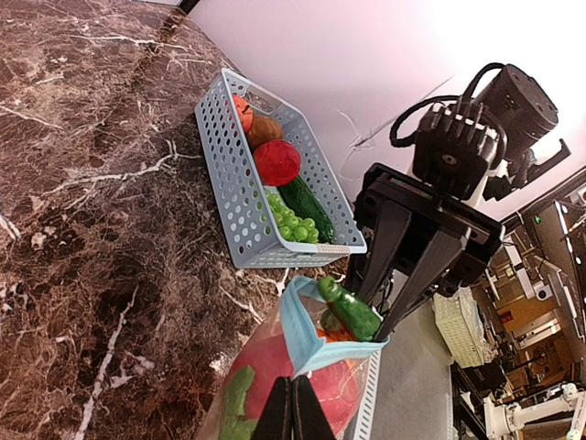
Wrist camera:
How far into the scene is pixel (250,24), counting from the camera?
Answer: 0.70 m
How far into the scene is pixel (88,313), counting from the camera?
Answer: 0.21 m
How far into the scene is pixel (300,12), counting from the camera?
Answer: 0.65 m
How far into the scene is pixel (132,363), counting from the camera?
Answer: 0.22 m
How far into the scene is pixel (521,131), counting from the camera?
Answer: 0.16 m
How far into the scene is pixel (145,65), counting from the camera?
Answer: 0.42 m
